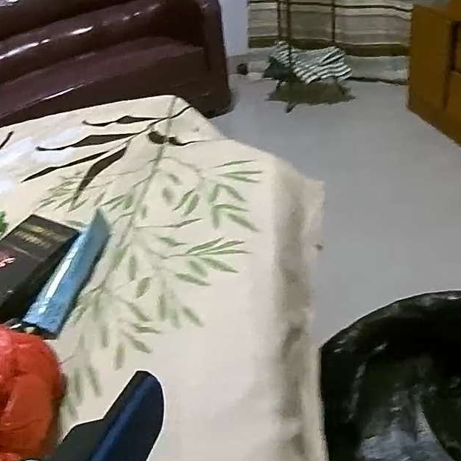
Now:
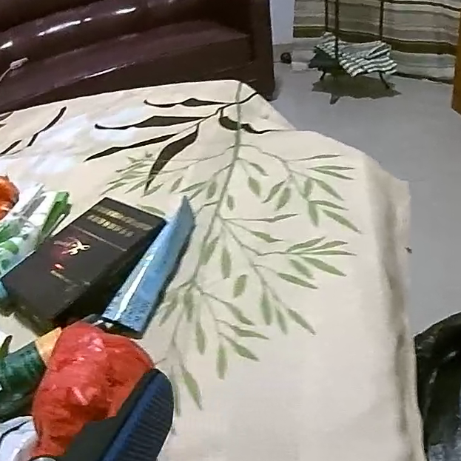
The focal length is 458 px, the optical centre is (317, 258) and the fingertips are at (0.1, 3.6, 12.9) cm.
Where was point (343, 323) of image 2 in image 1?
[231, 316]
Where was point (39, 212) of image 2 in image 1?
out of view
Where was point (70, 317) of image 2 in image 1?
out of view
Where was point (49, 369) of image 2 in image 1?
out of view
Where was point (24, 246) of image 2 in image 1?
out of view
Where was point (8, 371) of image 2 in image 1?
out of view
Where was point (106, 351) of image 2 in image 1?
[12, 345]
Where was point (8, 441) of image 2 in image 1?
out of view
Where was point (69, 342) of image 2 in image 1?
out of view
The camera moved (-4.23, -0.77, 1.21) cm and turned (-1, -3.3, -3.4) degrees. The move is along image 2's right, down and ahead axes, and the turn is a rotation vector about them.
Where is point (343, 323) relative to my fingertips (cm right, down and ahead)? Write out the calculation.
In image 1: (231, 316)
Lens distortion: small
Corrected for the turn = (231, 316) rotated by (1, 3.3, 3.4) degrees = (255, 303)
Shift in x = 255 - 343 = -88 px
Pixels from centre = 255 - 317 = -62 px
Depth = (focal length · move right - pixels from centre · move ahead) / shift = (458 · (-4.23) - (-62) · 1.21) / (-88) = (-1937.34 - (-75.02)) / (-88) = -1862.32 / (-88) = 21.2 cm
Right of the camera = (x - centre x) · depth / focal length = (343 - 317) · 21.2 / 458 = 1.2 cm
Down from the camera = (y - centre y) · depth / focal length = (323 - 258) · 21.2 / 458 = 3.0 cm
From the fingertips = (right, down, depth) - fingertips = (1.2, 3.0, 21.2) - (0.1, 3.6, 12.9) = (1.1, -0.6, 8.3) cm
Would closing now pinch that exact spot? no
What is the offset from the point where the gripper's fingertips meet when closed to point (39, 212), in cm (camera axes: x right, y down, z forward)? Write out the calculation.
In image 1: out of view, so can't triangulate
Depth ≈ 25.8 cm
Right of the camera ≈ -18.2 cm
Down from the camera ≈ -3.0 cm
From the fingertips = (right, down, depth) - fingertips = (-18.2, -3.0, 25.8) - (0.1, 3.6, 12.9) = (-18.3, -6.6, 12.9) cm
Would closing now pinch that exact spot? no
